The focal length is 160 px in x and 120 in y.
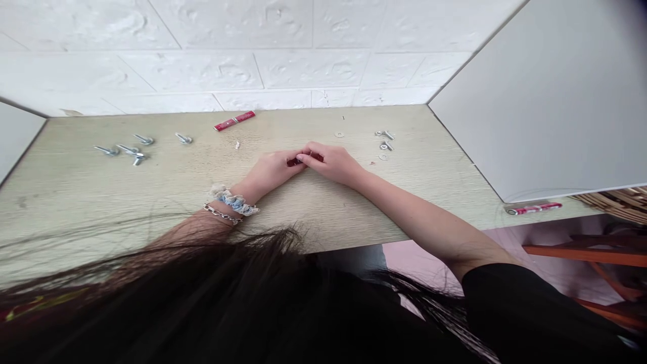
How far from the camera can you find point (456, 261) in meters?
0.213

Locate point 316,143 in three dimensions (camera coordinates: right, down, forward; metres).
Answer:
(-0.001, -0.081, 0.253)

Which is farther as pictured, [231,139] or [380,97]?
[380,97]

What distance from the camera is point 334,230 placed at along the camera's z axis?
0.844ft

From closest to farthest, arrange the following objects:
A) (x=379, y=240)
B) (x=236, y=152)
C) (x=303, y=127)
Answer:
(x=379, y=240) < (x=236, y=152) < (x=303, y=127)

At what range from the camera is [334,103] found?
1.266 ft

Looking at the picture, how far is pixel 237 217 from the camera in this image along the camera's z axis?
0.228m

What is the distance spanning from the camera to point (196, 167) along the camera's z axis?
300 millimetres

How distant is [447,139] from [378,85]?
22.5cm

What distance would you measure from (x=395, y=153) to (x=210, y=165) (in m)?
0.372

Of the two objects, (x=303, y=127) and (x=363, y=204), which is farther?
(x=303, y=127)

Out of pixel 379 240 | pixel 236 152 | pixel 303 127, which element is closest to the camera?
pixel 379 240

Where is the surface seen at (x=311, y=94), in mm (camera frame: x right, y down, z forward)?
(-13, -256, 350)

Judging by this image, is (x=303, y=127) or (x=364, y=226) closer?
(x=364, y=226)

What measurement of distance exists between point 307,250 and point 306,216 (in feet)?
0.217

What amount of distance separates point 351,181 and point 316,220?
10.2 centimetres

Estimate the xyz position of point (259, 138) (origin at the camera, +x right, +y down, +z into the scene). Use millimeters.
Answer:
(-122, -123, 336)

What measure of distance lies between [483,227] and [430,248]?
14.3 centimetres

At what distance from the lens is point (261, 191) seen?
244 mm

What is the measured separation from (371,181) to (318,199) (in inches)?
3.91

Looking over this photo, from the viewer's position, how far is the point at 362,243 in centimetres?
25.1

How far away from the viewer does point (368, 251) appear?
16.51 inches

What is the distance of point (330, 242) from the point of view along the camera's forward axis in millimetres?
249
